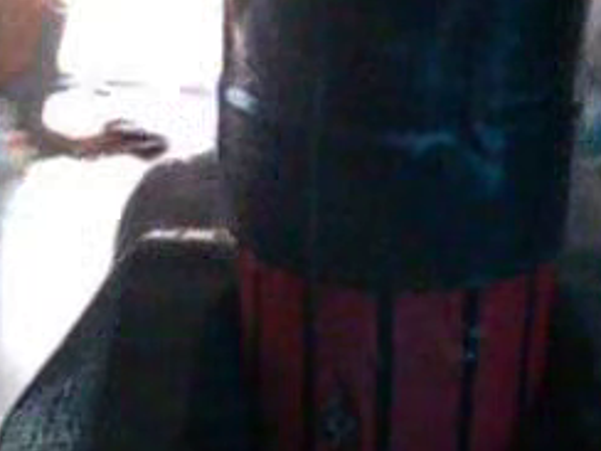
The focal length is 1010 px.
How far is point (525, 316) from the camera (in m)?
0.063
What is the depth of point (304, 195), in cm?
6.0
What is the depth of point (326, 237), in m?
0.060
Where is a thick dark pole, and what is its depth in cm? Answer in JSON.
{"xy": [407, 158], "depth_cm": 5.8}
